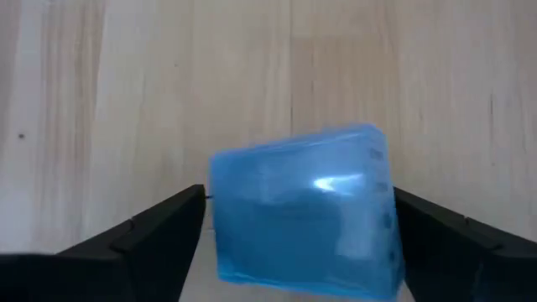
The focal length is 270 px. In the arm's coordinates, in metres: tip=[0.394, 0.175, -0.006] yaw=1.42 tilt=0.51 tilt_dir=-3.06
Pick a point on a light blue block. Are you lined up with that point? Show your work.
Light blue block: at (306, 229)
Where the gripper would land: (293, 195)
Offset right in the image ≈ 0.005 m
Offset up in the image ≈ -0.008 m
Image right, in the arm's axes = (cos(yaw), sin(yaw)) = (cos(1.42), sin(1.42)) = (0.150, 0.989)
Image up, in the arm's axes = (-sin(yaw), cos(yaw)) = (-0.989, 0.150)
Move = offset right * image right + offset up * image up = 0.005 * (0.150, 0.989) + (-0.008) * (-0.989, 0.150) = (0.009, 0.004) m
Goal = tip + move = (0.394, 0.175) + (0.009, 0.004) = (0.403, 0.179) m
Distance to move = sqrt(0.009^2 + 0.004^2) = 0.010 m
Lined up (within 0.02 m)? 0.010 < 0.02, so yes
